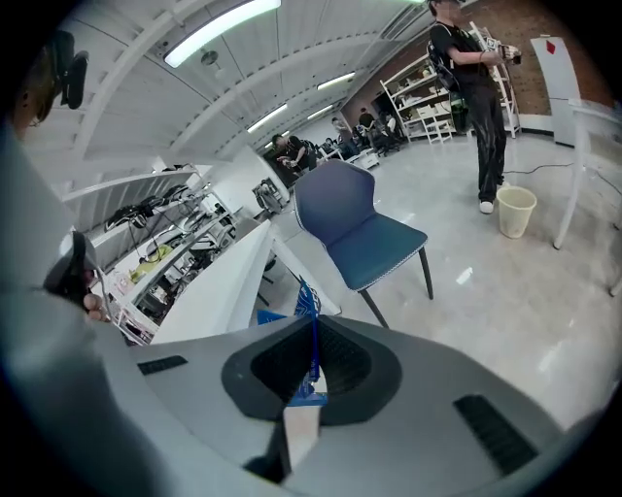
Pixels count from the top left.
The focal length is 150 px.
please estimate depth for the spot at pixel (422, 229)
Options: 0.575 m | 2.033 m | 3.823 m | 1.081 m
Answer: 1.081 m
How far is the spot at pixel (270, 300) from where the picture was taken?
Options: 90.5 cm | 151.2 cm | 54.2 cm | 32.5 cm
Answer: 151.2 cm
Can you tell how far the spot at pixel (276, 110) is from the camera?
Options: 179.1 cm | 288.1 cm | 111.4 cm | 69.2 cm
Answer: 288.1 cm
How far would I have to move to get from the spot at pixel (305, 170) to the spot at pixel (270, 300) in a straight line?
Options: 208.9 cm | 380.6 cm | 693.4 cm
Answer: 208.9 cm
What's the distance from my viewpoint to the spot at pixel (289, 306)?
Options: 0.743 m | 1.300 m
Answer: 1.300 m
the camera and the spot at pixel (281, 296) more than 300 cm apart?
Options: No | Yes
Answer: No
